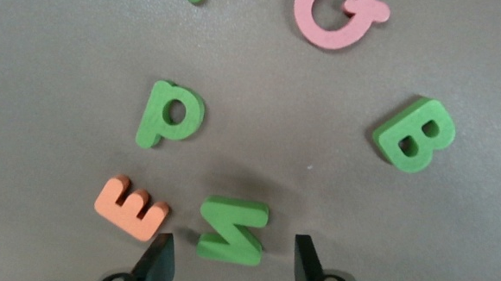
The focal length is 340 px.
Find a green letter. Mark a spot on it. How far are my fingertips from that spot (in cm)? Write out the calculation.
Where the fingertips would meet: pixel (233, 262), depth ≈ 16.4 cm
Green letter: pixel (421, 130), depth ≈ 14.5 cm
Forward = object depth - fingertip depth = 14.5 - 16.4 = -1.9 cm
Right of the fingertips ≈ 8.3 cm
Down from the fingertips ≈ -6.5 cm
Distance = √(forward² + right² + down²) = √((-1.9)² + 8.3² + (-6.5)²) = 10.7 cm
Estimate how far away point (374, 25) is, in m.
0.144
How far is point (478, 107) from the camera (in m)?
0.150
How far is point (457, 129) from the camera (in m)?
0.153
